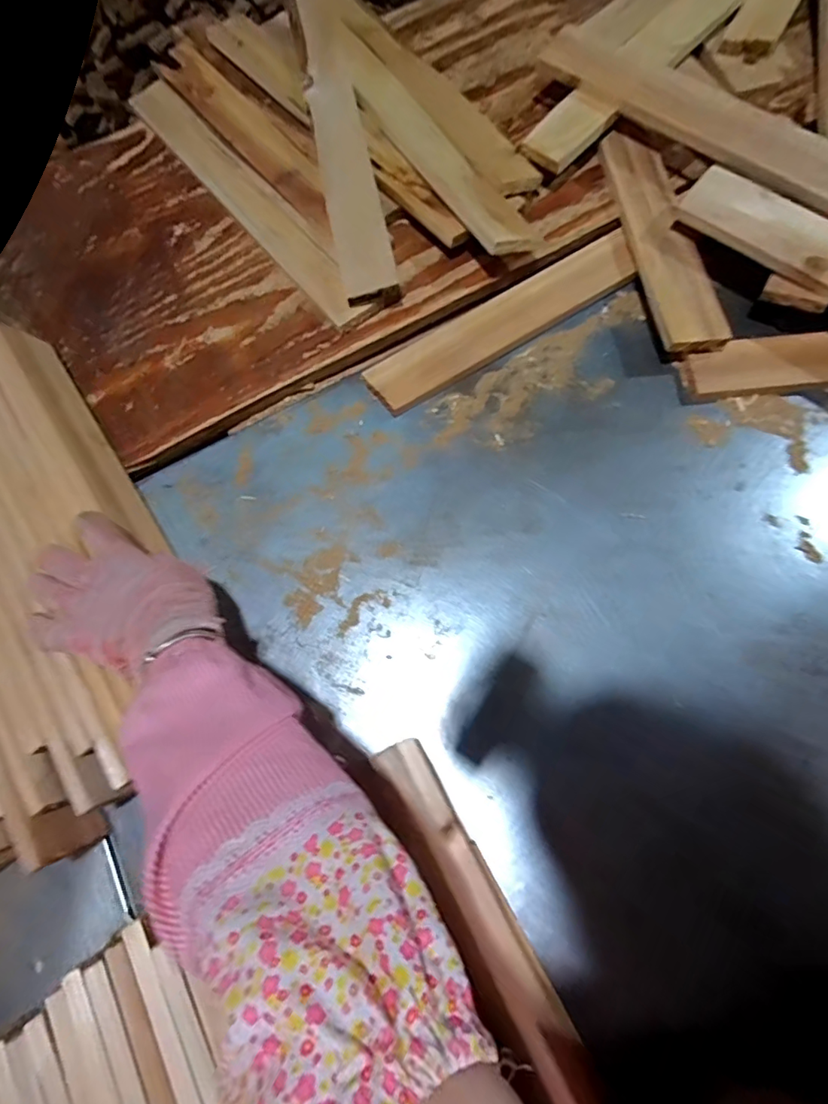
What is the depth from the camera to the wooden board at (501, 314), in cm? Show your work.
Edge pixels: (374, 394), (628, 253)
Real size parallel to the image plane: about 31.5 cm
Size in pixels = sqrt((628 - 374)^2 + (394 - 253)^2) = 291 px
Focal length: about 510 px
Distance = focal length * real size / size in pixels = 510 * 31.5 / 291 = 55.2 cm
